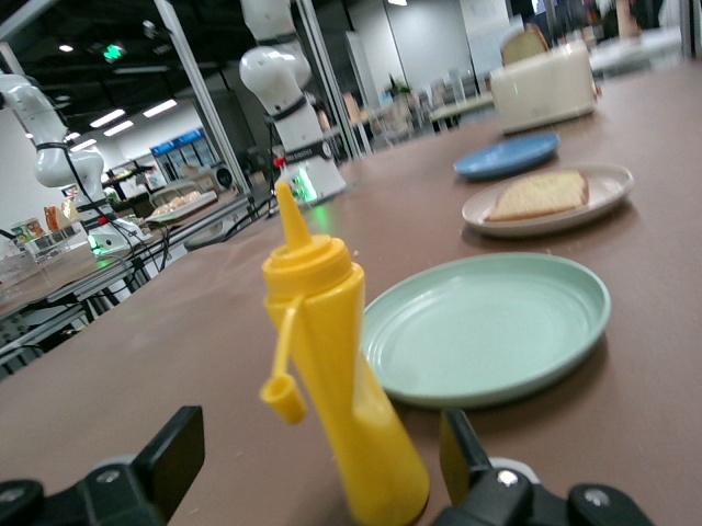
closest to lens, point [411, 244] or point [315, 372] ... point [315, 372]
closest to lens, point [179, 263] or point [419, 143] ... point [179, 263]
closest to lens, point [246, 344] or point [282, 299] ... point [282, 299]
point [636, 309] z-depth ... 31 cm
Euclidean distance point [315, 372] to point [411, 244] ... 43 cm
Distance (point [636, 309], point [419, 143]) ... 133 cm
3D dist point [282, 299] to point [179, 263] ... 91 cm
